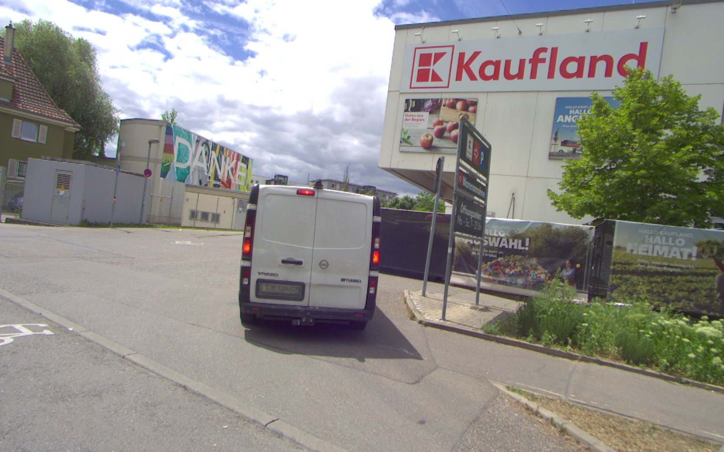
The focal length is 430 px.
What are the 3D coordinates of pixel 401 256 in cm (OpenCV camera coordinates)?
(121, 91, 1313)

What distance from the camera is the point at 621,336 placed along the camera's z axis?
5.98 metres

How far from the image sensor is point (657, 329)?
6164 mm

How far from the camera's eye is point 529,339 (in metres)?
6.39

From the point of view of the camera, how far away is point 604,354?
19.8 feet

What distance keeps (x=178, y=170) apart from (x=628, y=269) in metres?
47.1

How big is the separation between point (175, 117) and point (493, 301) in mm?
78778

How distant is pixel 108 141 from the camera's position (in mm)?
48835

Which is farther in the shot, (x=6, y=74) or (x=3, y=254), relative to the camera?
(x=6, y=74)

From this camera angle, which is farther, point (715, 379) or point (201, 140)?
point (201, 140)

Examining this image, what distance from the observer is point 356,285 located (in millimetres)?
5492

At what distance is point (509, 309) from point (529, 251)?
9.86 ft

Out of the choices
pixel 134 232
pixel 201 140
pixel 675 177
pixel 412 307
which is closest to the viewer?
pixel 412 307

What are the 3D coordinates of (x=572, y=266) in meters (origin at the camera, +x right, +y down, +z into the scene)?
(5.29, 0.99, 10.81)

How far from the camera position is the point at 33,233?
14.4 meters

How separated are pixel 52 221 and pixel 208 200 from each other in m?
22.1

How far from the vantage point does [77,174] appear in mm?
18178

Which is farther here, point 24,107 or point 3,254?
point 24,107

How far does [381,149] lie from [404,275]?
992 centimetres

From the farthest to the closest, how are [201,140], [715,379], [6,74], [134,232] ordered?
[201,140] > [6,74] > [134,232] > [715,379]

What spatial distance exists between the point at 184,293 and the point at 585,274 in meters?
9.27

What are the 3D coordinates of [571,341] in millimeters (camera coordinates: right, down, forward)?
(3104, 1656, 6364)

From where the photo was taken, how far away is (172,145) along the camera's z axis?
46459 millimetres
